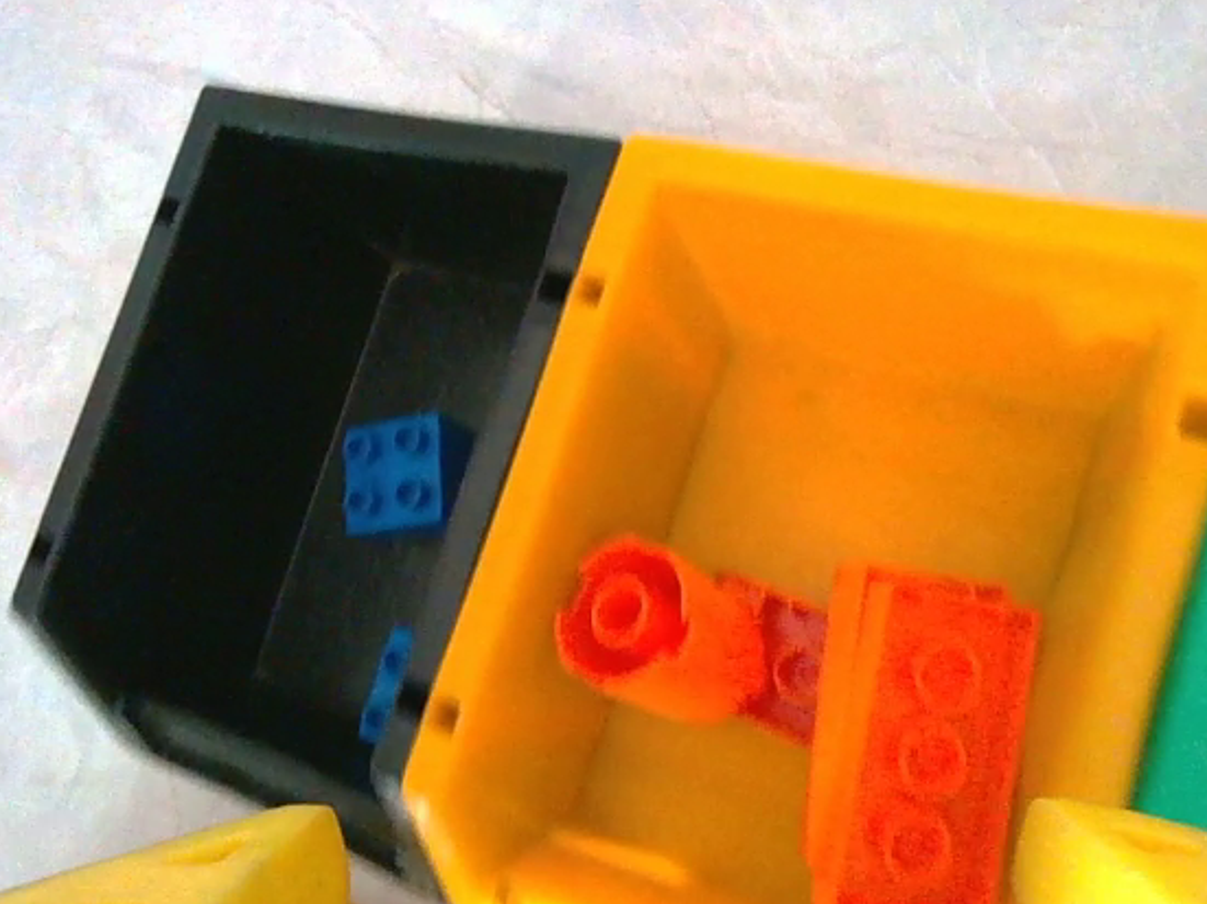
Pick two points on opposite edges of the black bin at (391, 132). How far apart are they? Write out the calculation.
True span ~ 18.1 cm
Opposite edges: (216, 781), (379, 111)
Span in the image = sqrt((379 - 216)**2 + (781 - 111)**2) = 690 px
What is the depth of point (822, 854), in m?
0.168
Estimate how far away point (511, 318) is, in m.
0.268
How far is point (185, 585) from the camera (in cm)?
24.2
